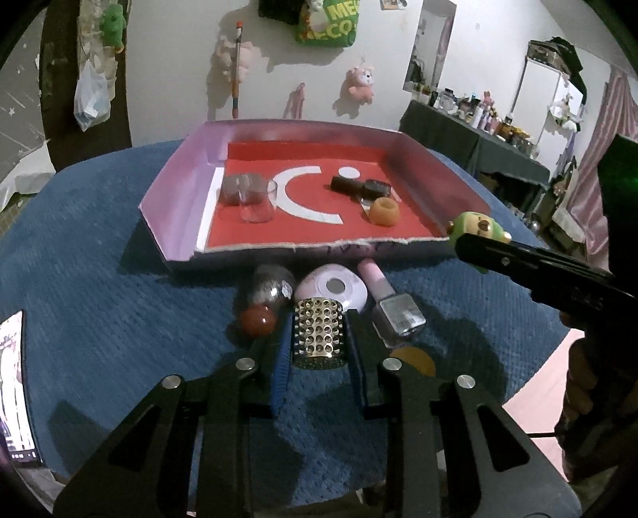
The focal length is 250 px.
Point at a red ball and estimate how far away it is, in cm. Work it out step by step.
Pixel: (258, 321)
Edges: (243, 332), (272, 310)
Size in pixels = √((272 − 243)² + (332 − 310)²) = 36 px
Actual size ≈ 2.3 cm
Distance = focal length × actual size ÷ size in pixels = 250 × 2.3 ÷ 36 = 16.0 cm
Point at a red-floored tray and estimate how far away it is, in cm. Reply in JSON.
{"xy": [176, 191], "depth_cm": 20.3}
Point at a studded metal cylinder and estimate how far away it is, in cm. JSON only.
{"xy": [319, 333], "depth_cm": 10.7}
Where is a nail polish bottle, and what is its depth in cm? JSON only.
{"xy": [389, 307], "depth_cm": 17.0}
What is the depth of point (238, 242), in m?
0.216
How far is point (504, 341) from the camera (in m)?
0.176
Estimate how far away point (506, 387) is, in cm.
14.2
